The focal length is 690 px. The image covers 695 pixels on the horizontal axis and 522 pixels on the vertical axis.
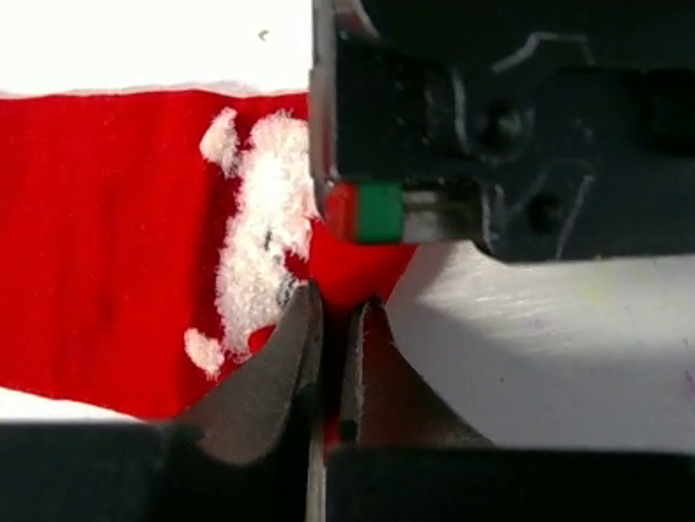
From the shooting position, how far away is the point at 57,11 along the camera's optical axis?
7.47 inches

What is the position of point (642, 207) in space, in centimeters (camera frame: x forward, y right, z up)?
(6.0, 2.6, 0.5)

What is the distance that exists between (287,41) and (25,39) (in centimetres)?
8.3

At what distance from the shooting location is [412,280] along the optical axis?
153mm

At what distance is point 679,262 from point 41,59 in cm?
17.1

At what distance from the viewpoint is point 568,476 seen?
33 millimetres

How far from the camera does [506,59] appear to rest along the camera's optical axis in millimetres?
47

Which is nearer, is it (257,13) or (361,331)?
(361,331)

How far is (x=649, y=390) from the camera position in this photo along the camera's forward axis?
13.5cm

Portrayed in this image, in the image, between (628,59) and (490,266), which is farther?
(490,266)

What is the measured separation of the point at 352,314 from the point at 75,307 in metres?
0.082

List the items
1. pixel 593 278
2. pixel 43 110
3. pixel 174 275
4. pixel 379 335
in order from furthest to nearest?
pixel 43 110 > pixel 174 275 > pixel 593 278 > pixel 379 335

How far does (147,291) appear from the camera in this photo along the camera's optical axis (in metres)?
0.166

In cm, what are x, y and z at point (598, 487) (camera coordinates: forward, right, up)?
(3.2, 1.2, -1.1)

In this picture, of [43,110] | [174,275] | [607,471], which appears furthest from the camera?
[43,110]

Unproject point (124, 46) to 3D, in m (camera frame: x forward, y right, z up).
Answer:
(0.181, -0.059, 0.057)

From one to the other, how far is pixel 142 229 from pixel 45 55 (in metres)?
0.065

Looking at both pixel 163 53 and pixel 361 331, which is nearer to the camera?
pixel 361 331

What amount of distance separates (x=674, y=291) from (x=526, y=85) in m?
0.101

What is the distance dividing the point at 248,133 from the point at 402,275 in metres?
0.047

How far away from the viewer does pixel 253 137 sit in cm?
15.6

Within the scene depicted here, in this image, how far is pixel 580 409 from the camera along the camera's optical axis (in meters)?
0.141

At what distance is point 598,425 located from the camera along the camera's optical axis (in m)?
0.139
